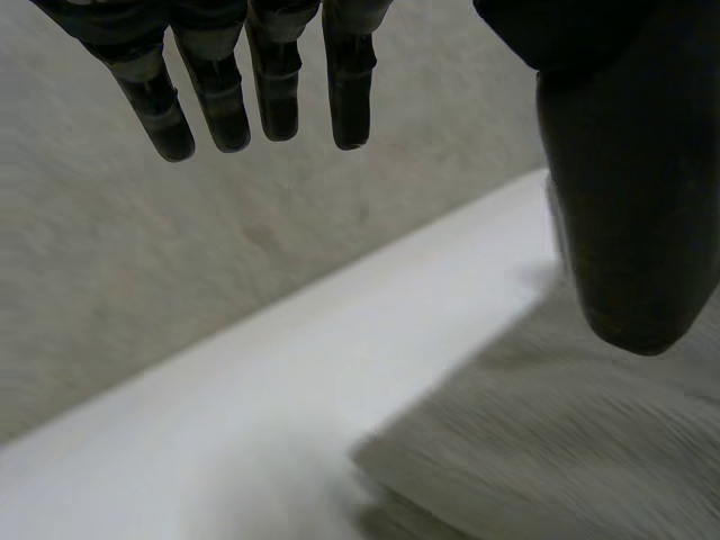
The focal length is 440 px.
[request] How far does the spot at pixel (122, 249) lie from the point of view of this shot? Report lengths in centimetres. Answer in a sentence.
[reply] The estimated depth of the spot at pixel (122, 249) from the camera is 57.9cm.
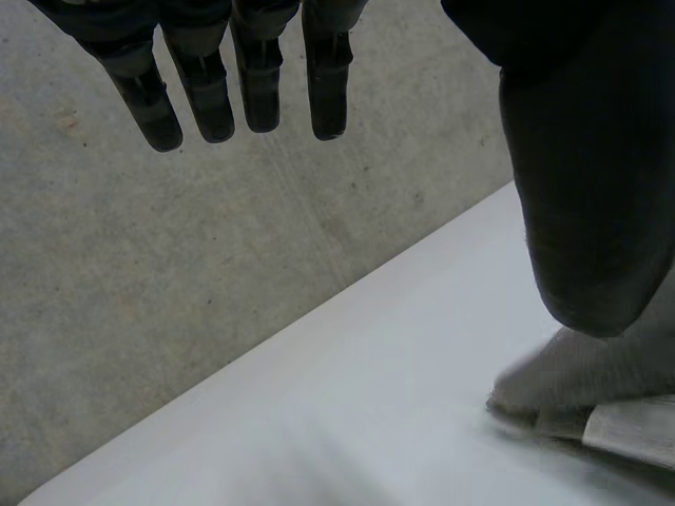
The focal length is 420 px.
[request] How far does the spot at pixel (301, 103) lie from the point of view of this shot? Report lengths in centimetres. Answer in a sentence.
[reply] The estimated depth of the spot at pixel (301, 103) from the camera is 68.6cm.
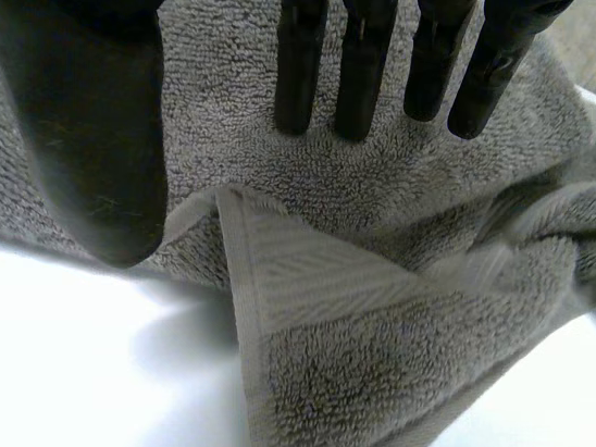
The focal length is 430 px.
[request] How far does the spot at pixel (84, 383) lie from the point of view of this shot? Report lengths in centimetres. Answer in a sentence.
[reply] The estimated depth of the spot at pixel (84, 383) from the camera is 19.6cm.
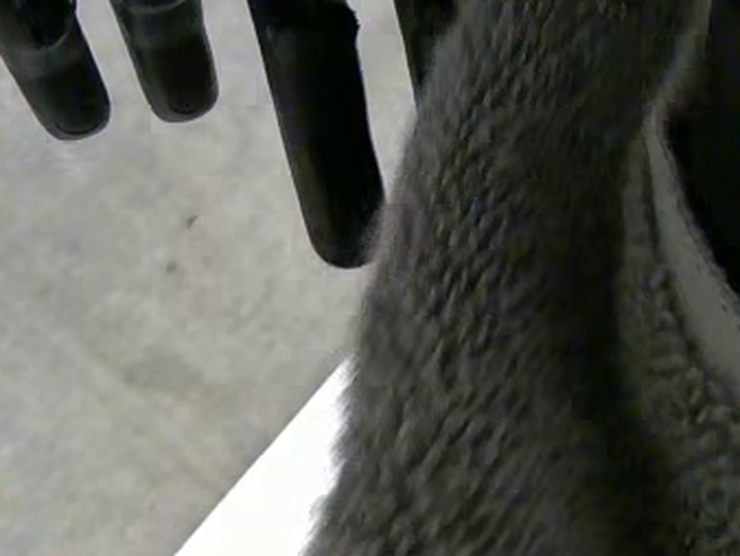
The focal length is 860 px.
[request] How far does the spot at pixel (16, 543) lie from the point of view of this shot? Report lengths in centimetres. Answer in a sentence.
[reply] The estimated depth of the spot at pixel (16, 543) from the camera is 61.1cm.
